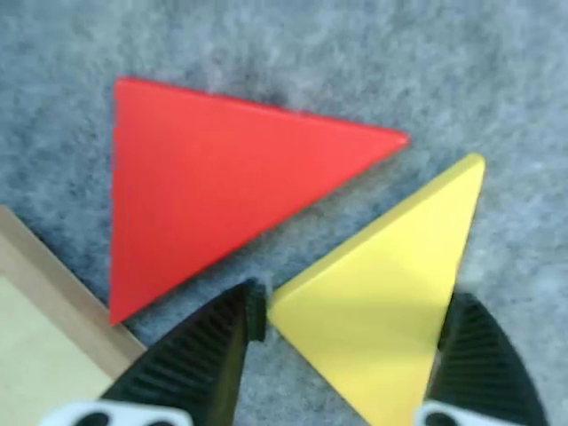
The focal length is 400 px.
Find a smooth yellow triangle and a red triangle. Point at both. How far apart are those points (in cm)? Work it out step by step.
Smooth yellow triangle: at (364, 312), depth ~ 11.1 cm
Red triangle: at (214, 169), depth ~ 9.5 cm
Gap in the image plane ~ 5.4 cm
Depth gap = 11.1 - 9.5 = 1.6 cm
Straight-line distance = sqrt(gap in the image plane**2 + depth gap**2) = sqrt(5.4**2 + 1.6**2) = 5.6 cm
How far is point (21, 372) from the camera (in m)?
0.131
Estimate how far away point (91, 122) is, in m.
0.102
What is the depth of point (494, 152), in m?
0.099
